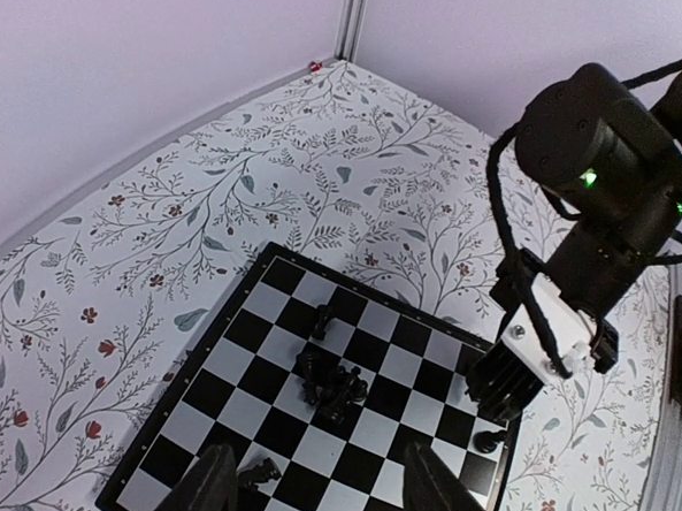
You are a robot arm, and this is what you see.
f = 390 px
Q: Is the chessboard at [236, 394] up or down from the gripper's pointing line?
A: down
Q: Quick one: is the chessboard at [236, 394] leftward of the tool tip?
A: yes
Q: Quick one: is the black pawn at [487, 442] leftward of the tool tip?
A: no
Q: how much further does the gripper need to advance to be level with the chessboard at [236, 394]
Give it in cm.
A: roughly 15.4 centimeters
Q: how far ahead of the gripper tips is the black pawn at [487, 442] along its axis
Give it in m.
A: roughly 0.127 meters
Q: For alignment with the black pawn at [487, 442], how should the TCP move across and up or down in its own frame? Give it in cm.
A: right 13.6 centimeters, down 16.3 centimeters
